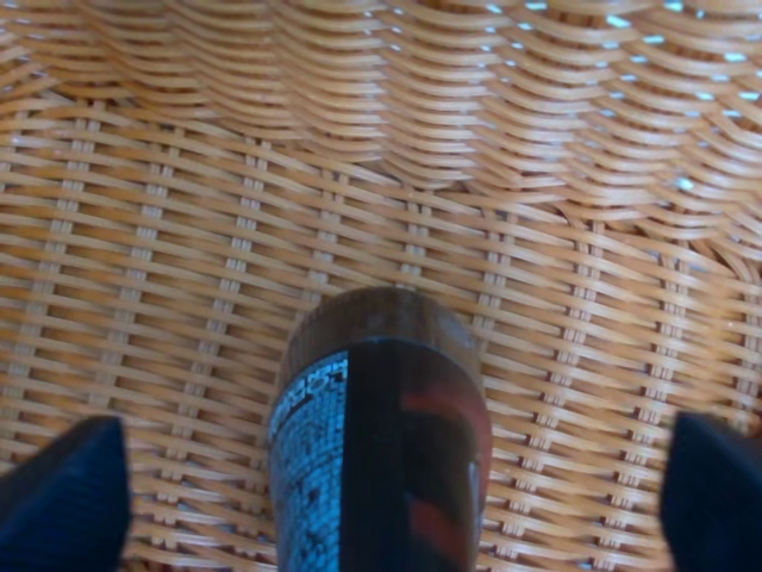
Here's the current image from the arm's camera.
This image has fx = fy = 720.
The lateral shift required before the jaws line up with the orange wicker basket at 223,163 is 4.7 centimetres to the left.
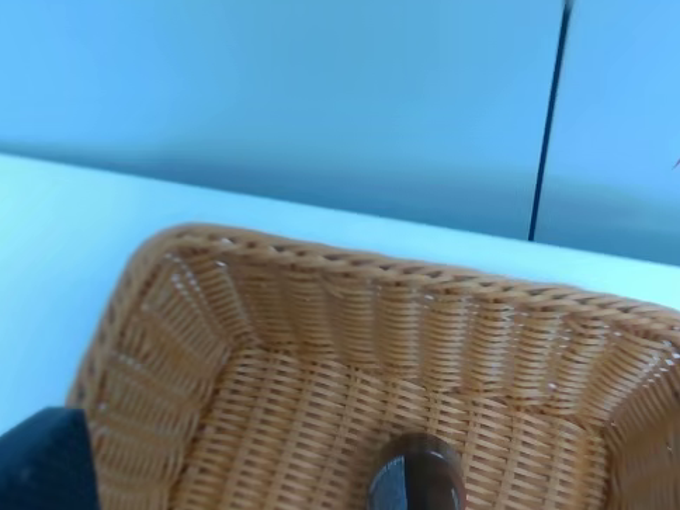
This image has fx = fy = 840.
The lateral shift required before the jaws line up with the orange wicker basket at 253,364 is 9.9 centimetres to the left.
